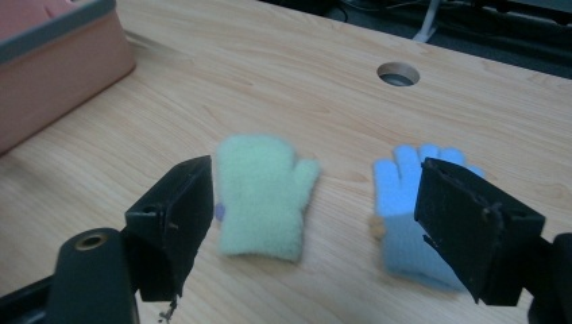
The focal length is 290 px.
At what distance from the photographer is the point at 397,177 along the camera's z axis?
0.25 m

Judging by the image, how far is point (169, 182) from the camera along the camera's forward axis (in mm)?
79

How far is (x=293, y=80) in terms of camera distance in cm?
34.7

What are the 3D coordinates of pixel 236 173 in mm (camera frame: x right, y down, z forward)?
(-39, 10, 237)

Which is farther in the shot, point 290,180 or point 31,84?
point 31,84

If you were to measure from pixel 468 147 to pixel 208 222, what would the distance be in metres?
0.27

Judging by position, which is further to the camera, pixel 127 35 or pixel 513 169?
pixel 127 35

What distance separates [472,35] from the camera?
152.1 centimetres

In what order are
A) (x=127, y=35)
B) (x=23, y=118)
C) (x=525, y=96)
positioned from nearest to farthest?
(x=23, y=118) → (x=525, y=96) → (x=127, y=35)

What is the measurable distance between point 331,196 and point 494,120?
19.6 cm

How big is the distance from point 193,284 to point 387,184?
168 millimetres

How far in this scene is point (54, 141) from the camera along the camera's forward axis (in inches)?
11.57

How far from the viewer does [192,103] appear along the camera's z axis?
0.32 m

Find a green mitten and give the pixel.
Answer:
[263,193]

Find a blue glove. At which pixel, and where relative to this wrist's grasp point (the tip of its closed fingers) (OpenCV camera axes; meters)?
(405, 203), offset (0.085, 0.026, 0.116)

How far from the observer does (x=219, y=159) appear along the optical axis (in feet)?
0.81

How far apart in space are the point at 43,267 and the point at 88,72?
8.18 inches

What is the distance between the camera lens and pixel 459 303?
19.2 cm

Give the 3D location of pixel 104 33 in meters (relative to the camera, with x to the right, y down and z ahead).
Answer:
(-0.194, -0.138, 0.313)
